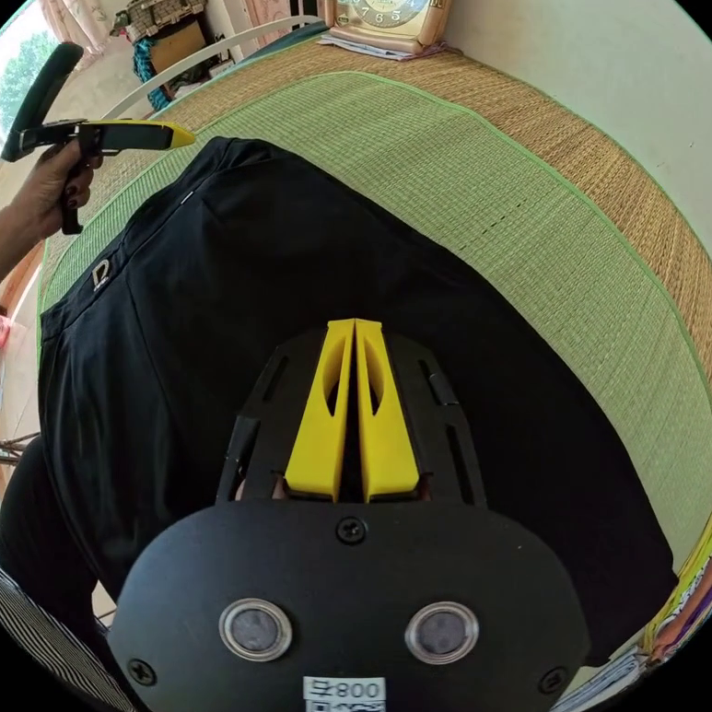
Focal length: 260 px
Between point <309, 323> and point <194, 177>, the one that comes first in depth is point <309, 323>.
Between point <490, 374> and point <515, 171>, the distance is 21.7 cm.
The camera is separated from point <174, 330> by 17.9 cm.
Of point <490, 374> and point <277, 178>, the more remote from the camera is point <277, 178>.
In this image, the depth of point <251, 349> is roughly 17.3 cm.
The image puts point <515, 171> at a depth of 19.4 cm.
